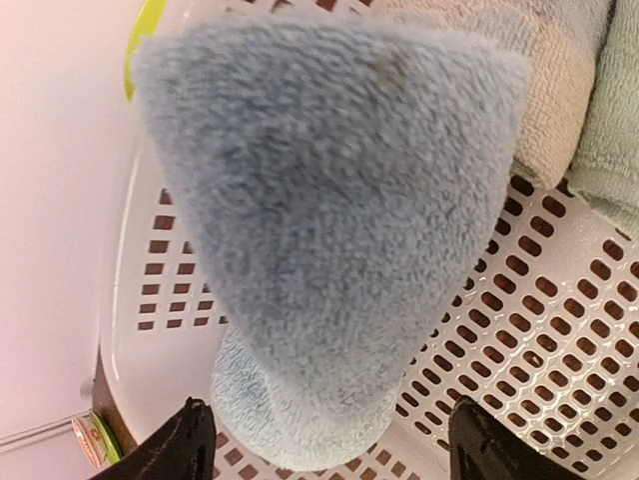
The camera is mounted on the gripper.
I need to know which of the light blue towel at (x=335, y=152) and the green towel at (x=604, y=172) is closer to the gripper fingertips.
the light blue towel

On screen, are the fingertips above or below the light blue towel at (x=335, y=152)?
below

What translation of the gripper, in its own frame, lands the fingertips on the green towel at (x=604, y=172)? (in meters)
0.077 meters right, 0.075 meters up and 0.010 meters forward

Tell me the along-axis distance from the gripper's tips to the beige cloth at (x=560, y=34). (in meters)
0.019 meters

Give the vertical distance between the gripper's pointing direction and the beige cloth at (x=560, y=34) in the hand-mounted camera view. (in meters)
0.111 meters up

